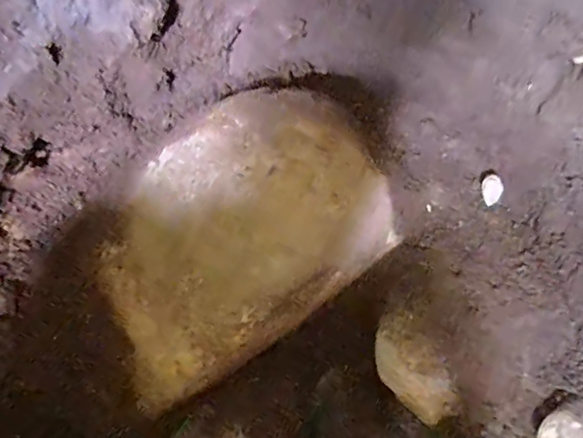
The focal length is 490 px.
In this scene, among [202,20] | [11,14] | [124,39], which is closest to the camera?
[11,14]

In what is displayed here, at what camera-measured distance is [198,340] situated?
44.4 centimetres

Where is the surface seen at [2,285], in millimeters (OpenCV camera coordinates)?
(-296, 68, 499)

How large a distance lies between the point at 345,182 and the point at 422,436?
0.31 metres

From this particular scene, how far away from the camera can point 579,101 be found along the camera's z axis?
41.0 cm

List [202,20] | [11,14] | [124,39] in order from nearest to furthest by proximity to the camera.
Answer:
[11,14] < [124,39] < [202,20]

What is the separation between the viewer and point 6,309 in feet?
1.64

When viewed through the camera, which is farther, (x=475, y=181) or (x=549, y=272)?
(x=475, y=181)

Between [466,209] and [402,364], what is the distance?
0.17 meters

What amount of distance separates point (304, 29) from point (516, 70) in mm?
204

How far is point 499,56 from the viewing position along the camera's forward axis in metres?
0.45

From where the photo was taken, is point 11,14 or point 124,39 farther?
point 124,39

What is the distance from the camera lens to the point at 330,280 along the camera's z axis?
45.1cm

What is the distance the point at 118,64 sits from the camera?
1.440 ft

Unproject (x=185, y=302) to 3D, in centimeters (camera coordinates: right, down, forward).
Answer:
(-9.7, 7.6, 44.6)

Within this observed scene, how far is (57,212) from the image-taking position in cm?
54.5

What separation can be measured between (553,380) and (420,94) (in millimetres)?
297

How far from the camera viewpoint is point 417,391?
0.44 m

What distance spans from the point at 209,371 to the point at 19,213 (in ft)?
0.87

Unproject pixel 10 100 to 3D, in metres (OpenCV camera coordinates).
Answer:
(-0.238, -0.100, 0.414)

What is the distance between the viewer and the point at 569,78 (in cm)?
41.7

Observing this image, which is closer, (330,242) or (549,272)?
(330,242)

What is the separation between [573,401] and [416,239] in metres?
0.19
